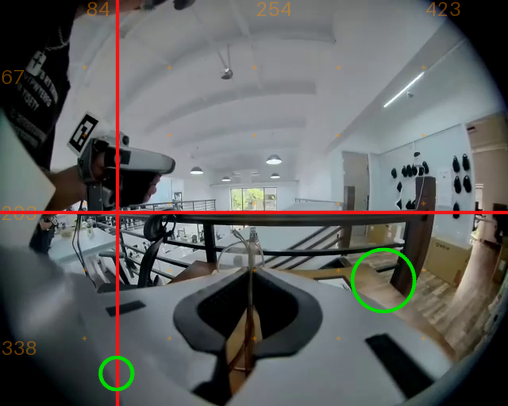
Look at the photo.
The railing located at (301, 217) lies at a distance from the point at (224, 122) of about 3.97 metres.
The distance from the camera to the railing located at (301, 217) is 0.58 metres.
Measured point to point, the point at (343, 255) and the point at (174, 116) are 5.32 metres apart.
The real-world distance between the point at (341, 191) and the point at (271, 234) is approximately 2.17 metres.
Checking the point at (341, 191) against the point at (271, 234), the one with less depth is the point at (271, 234).
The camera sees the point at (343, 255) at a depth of 1.78 metres.
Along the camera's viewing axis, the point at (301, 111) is 2.76 metres out.
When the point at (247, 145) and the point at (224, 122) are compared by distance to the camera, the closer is the point at (224, 122).
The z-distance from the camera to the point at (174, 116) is 2.62 metres.
